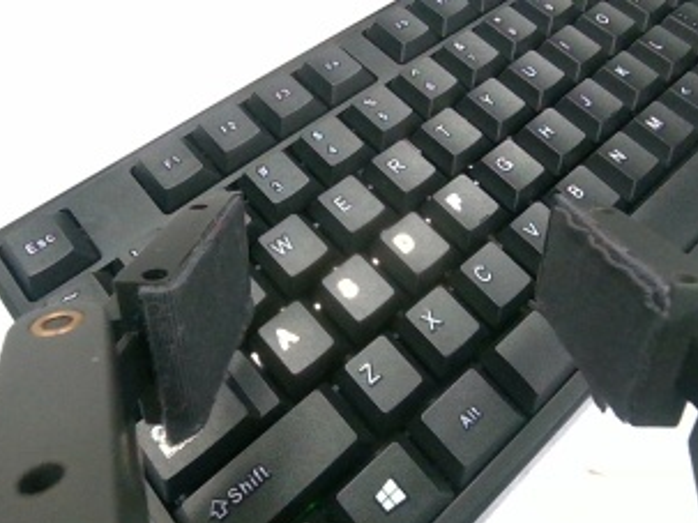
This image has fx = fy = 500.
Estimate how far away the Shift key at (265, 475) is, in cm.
10.2
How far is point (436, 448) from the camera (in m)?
0.107
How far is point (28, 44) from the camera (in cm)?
18.0
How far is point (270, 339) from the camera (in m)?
0.113
